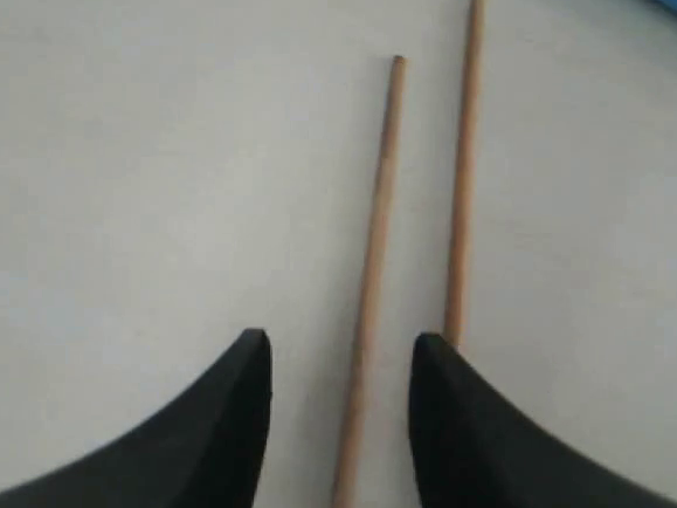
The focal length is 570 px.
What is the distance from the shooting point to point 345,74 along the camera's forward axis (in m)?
0.221

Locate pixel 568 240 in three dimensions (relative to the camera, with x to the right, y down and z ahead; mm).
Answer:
(86, -5, 219)

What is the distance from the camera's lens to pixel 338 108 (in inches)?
8.63

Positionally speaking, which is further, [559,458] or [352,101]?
[352,101]

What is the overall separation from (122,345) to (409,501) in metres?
0.115

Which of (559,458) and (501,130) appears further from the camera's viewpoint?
(501,130)

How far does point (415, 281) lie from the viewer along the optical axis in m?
0.214

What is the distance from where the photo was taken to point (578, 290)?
0.711 feet

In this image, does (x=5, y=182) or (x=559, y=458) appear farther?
(x=5, y=182)

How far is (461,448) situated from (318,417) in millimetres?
128

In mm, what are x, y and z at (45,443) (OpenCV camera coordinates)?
(-102, 65, 202)

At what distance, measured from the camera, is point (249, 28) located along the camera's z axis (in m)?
0.221

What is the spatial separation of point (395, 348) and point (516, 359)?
0.143 feet

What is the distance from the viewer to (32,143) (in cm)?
21.2

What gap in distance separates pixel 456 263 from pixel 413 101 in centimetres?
6.5

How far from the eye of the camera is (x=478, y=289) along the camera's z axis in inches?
8.46

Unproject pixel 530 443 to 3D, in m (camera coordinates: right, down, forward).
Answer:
(0.025, 0.025, 0.079)

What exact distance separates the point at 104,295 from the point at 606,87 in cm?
20.5

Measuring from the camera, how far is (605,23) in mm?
229

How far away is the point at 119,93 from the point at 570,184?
0.174 m

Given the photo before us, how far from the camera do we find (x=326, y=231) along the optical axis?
0.214 m
